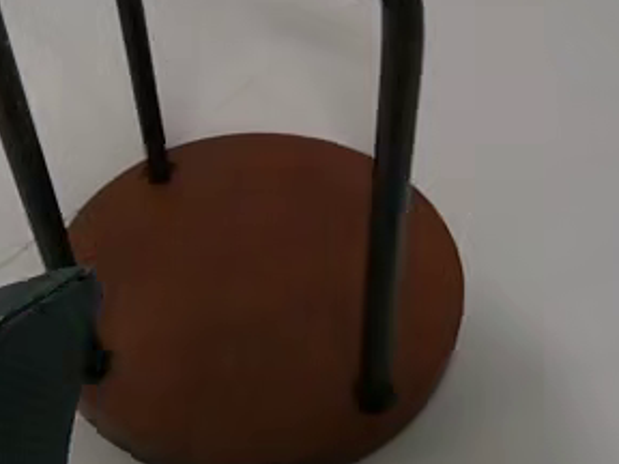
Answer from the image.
Give the depth of the surface at (x=41, y=177) relative to the camera.
Roughly 145 millimetres.
How far does the surface at (x=271, y=80) lie from the point of view of this shot?
Roughly 281 millimetres.
depth check: the surface at (x=132, y=41) vs the surface at (x=5, y=95), which is farther
The surface at (x=132, y=41).
Can you tell how far the surface at (x=149, y=215) is from the camera?
Roughly 226 millimetres.
Is the separation between the surface at (x=308, y=121) and the camera under 560 millimetres? Return a boolean.
True
camera to the surface at (x=248, y=104) distance pls
Roughly 272 millimetres.
